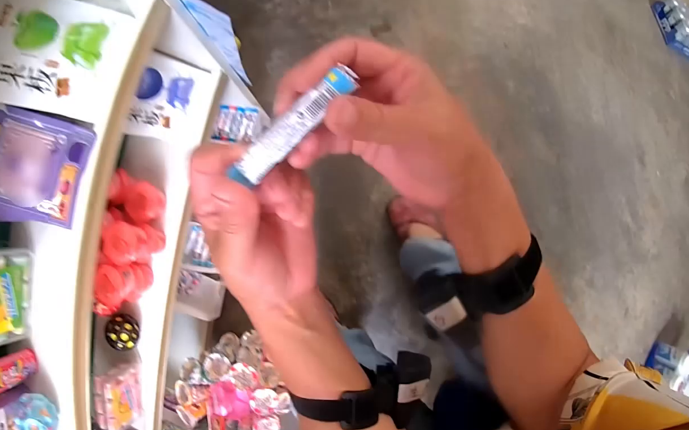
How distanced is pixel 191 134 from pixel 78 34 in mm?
267

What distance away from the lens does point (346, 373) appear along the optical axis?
254 millimetres

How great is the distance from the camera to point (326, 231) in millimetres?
779

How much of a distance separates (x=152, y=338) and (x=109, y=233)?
0.638 feet

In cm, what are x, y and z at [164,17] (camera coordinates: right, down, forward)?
(-18.9, -22.8, 30.5)

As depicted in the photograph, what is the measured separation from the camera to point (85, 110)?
0.262m

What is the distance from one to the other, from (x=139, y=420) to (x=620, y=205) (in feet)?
4.244

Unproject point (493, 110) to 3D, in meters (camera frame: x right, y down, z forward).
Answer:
(0.380, -0.270, 0.804)

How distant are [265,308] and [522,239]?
0.613 ft

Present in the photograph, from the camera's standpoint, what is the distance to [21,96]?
21.0cm

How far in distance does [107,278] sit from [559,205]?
96.1 cm

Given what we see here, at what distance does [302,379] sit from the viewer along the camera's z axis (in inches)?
9.72

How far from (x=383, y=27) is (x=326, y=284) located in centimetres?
68.9

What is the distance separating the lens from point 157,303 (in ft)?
1.572

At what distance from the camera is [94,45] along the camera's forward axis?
25.5 cm

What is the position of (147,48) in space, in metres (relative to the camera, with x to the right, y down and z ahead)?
(-0.202, -0.187, 0.299)

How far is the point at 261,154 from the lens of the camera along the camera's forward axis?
0.556 ft

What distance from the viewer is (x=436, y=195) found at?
21.4cm
